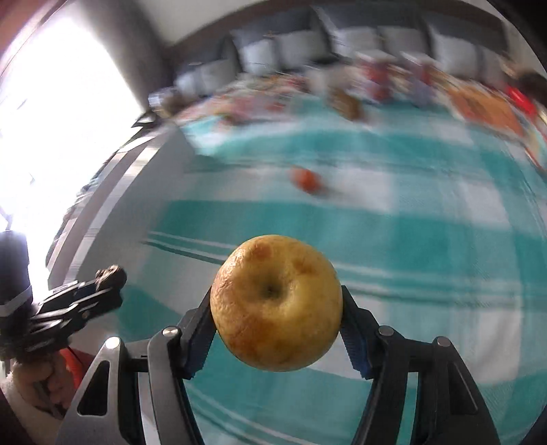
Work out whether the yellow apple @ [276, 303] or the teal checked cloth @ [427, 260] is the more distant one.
The teal checked cloth is further away.
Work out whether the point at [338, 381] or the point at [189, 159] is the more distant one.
The point at [189, 159] is further away.
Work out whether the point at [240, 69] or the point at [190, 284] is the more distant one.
The point at [240, 69] is further away.
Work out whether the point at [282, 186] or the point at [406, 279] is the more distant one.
The point at [282, 186] is further away.
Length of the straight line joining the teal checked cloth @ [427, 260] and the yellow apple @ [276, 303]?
Somewhere around 17.1 centimeters.
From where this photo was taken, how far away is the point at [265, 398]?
It's 14.9 centimeters away.
